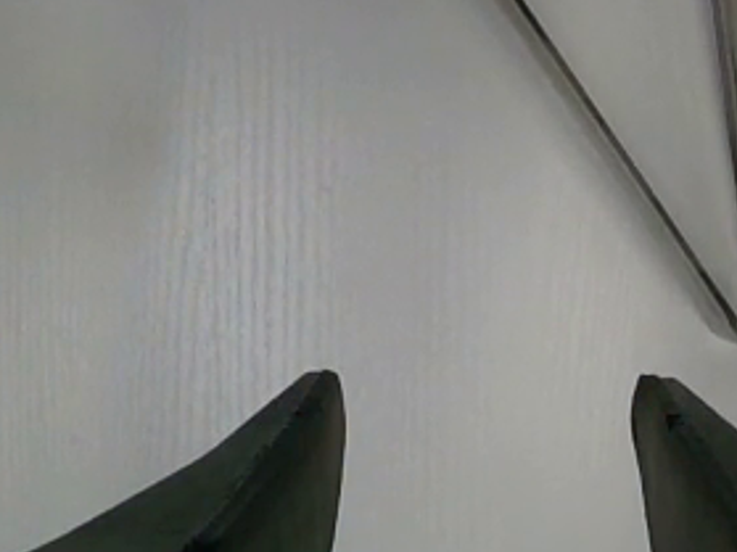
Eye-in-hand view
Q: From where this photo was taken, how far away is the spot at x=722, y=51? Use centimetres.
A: 36.2 centimetres
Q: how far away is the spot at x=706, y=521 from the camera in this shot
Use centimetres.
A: 10.0 centimetres
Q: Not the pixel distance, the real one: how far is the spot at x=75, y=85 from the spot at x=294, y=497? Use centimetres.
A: 21.4 centimetres
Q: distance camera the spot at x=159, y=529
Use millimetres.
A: 92 millimetres
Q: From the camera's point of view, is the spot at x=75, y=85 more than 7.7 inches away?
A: Yes
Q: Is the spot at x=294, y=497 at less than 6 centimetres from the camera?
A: No
